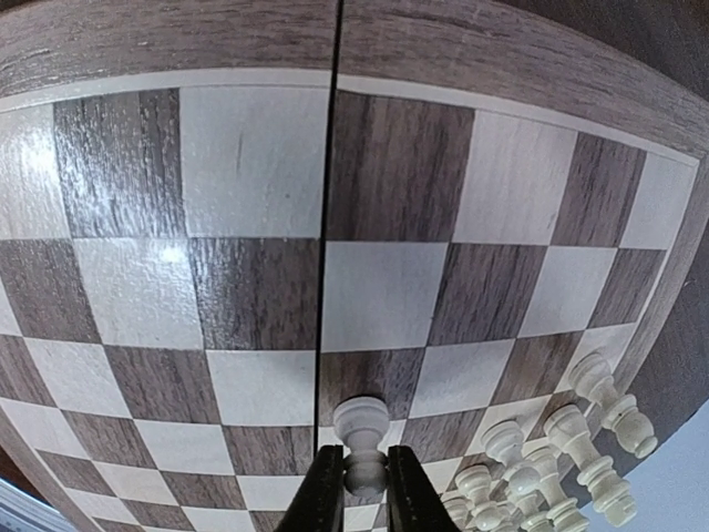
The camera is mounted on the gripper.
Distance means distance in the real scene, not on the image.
| the spot at (327, 210) ↔ the spot at (230, 326) distance | 0.036 m |
| the spot at (327, 210) camera range | 0.076 m |
| depth reading for the spot at (230, 326) | 0.085 m |
| the spot at (424, 60) distance from the spot at (388, 303) | 0.055 m |
